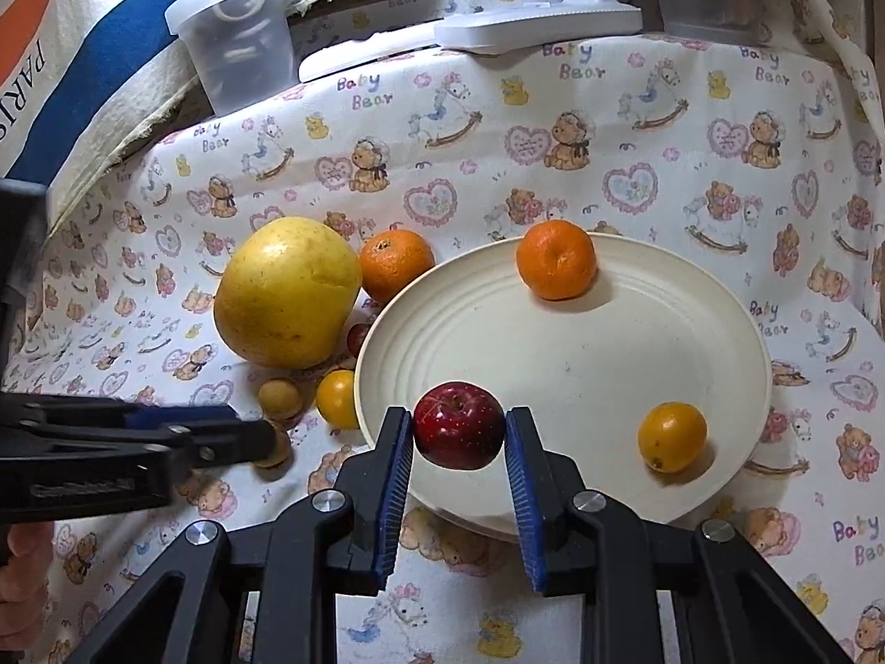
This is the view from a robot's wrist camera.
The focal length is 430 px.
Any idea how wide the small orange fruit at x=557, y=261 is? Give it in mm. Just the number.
45
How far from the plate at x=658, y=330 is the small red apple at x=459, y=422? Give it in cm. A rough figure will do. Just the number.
14
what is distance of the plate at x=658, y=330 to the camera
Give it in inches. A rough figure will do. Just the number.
8
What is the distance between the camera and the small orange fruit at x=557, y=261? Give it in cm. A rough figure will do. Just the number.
23
